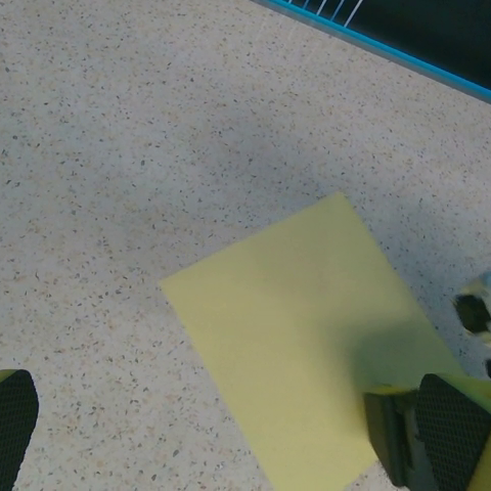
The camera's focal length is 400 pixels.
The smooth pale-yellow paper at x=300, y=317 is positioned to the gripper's right.
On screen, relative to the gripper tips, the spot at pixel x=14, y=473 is lower.
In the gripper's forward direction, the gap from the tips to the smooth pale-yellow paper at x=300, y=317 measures 187 mm.
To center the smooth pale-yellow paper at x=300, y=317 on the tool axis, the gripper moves 58 mm right and 120 mm down.
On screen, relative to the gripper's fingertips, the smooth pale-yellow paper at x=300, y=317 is higher.
